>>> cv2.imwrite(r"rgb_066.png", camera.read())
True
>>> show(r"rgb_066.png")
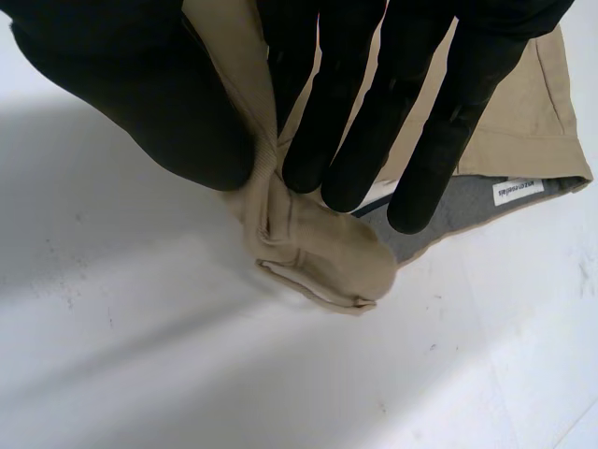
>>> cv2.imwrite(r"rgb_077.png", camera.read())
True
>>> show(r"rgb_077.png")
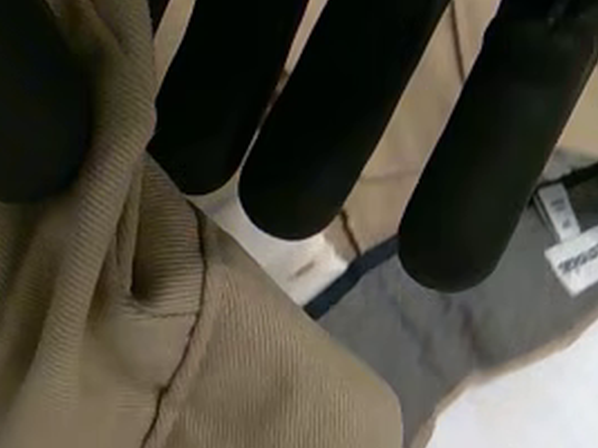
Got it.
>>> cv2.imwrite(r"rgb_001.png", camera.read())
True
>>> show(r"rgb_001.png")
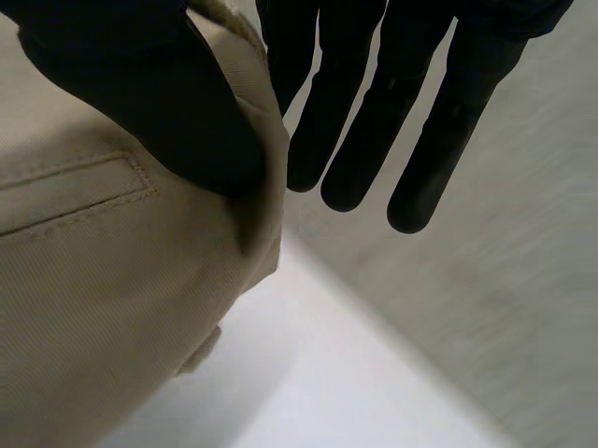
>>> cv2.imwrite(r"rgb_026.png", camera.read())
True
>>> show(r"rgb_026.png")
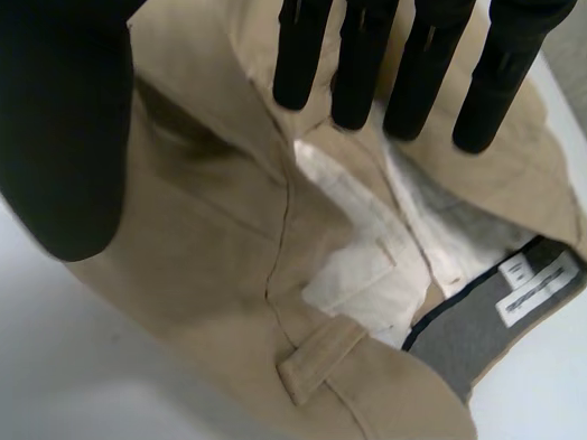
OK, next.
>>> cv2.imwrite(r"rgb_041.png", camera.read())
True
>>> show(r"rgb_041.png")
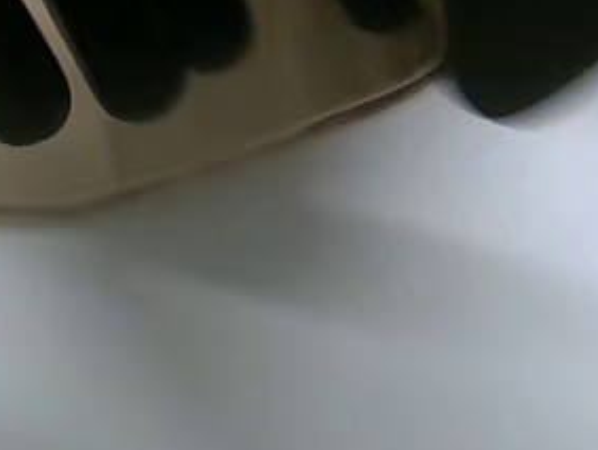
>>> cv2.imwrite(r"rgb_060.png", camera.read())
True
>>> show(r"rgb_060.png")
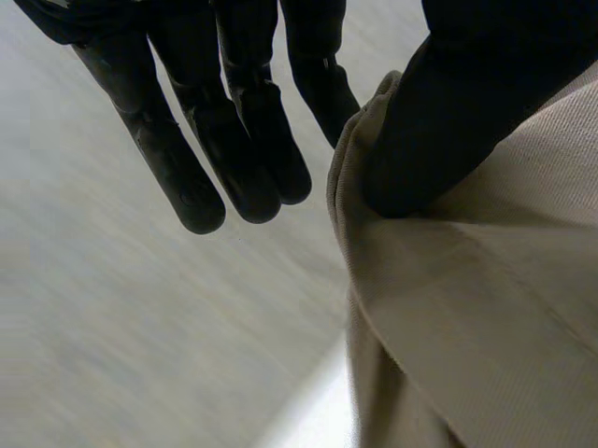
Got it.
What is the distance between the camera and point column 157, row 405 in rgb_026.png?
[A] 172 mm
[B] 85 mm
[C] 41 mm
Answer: A
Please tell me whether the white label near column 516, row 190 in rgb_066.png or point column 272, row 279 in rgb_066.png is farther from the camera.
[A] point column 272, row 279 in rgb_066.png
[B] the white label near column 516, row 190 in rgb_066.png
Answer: B
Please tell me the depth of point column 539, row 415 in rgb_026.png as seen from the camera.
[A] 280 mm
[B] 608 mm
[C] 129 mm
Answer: A
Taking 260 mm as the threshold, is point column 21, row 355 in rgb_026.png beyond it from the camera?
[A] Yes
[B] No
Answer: B
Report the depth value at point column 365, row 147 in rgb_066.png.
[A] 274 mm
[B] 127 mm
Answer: B
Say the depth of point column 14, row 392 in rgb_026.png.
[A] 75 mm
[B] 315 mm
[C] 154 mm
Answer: C
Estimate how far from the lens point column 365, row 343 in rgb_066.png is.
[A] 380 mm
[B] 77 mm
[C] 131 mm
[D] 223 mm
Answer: D
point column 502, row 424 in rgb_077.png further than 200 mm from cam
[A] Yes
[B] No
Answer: A
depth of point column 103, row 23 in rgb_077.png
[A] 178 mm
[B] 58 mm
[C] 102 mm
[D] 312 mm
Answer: C
